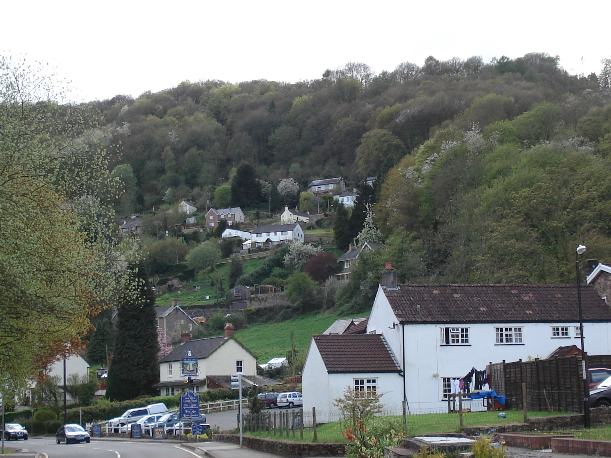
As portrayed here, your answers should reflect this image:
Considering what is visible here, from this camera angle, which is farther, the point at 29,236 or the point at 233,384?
the point at 233,384

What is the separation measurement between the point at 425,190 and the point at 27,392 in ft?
137

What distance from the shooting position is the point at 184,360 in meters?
36.3

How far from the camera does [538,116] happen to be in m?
73.8

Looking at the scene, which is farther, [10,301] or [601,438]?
[10,301]

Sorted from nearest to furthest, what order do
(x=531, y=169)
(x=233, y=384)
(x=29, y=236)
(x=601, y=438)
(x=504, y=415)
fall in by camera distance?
(x=601, y=438) → (x=29, y=236) → (x=504, y=415) → (x=233, y=384) → (x=531, y=169)

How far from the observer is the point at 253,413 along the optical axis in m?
37.0

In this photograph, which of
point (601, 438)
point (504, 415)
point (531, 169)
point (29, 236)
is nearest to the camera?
point (601, 438)

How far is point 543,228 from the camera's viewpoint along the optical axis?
2207 inches

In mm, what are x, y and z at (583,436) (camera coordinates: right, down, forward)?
(5717, 4275, 15315)

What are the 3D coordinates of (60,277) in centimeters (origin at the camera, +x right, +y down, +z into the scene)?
(-773, 153, 2359)

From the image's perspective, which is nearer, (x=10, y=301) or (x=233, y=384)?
(x=10, y=301)

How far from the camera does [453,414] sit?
30.9m

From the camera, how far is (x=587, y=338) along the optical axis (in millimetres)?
39417

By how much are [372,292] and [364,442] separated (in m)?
64.9

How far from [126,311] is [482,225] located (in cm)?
3468

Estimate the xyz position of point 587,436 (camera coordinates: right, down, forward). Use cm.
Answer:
(581, 429, 1536)

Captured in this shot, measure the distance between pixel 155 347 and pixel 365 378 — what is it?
3964 centimetres

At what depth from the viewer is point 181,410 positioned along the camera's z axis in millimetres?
39232

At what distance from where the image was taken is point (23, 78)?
24045 millimetres

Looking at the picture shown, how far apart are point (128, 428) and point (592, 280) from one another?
36.7m

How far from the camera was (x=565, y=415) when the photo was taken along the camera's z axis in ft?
79.0

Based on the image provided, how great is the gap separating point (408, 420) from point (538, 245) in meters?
30.9
